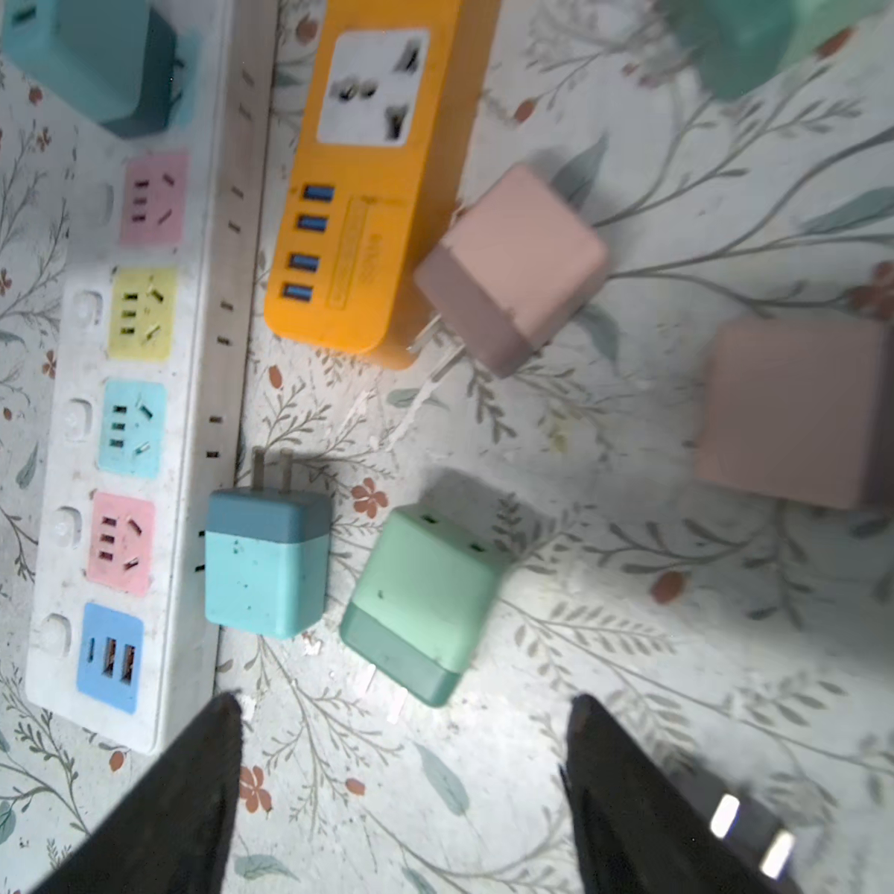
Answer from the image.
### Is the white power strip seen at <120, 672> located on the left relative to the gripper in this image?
Yes.

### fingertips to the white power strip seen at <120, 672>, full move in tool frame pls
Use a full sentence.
The hand-frame displacement from the fingertips to the white power strip seen at <120, 672> is 4.4 in to the left, 2.9 in down and 2.9 in forward.

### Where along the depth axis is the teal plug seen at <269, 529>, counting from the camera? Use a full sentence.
The estimated depth of the teal plug seen at <269, 529> from the camera is 6.9 in.

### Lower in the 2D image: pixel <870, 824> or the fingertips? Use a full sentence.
In the 2D image, pixel <870, 824> appears lower than the fingertips.

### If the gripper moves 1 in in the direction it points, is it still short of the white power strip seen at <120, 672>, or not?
Yes.

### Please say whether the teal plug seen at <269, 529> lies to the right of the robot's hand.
No.

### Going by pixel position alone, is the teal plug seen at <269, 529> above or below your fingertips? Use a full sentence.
In the shot, the teal plug seen at <269, 529> is above the fingertips.

